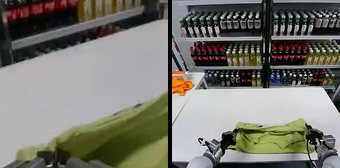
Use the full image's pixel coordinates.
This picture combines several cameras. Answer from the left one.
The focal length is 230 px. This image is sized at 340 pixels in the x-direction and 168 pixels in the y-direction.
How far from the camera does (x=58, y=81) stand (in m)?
0.50

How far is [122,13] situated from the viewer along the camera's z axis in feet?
4.67

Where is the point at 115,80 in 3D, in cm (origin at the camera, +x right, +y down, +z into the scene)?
(6.0, -0.6, 48.4)

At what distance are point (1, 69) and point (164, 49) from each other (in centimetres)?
41.2

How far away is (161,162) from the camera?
274mm

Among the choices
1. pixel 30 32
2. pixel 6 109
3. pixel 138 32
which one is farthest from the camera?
pixel 30 32

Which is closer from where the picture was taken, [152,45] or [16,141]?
[16,141]

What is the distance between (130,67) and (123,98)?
0.14 m

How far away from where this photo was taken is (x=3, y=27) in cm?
95.9

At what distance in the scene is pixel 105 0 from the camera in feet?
4.46

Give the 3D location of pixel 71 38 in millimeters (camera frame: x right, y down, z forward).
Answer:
(-86, -287, 1517)

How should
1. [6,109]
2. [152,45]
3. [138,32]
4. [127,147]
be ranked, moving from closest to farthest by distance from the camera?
[127,147]
[6,109]
[152,45]
[138,32]

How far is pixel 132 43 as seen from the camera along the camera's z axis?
27.60 inches

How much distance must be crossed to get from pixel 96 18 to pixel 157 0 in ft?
1.24

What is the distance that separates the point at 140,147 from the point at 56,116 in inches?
5.33

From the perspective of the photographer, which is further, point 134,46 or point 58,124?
point 134,46

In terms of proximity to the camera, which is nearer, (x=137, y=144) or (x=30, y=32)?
(x=137, y=144)

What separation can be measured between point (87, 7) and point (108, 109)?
102.0 centimetres

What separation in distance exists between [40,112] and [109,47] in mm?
364

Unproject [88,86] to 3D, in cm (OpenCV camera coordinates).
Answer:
(0.8, 0.5, 46.7)

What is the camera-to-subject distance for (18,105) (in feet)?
1.35

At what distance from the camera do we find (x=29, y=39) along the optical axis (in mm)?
1115

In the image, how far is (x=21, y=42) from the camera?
1.10m
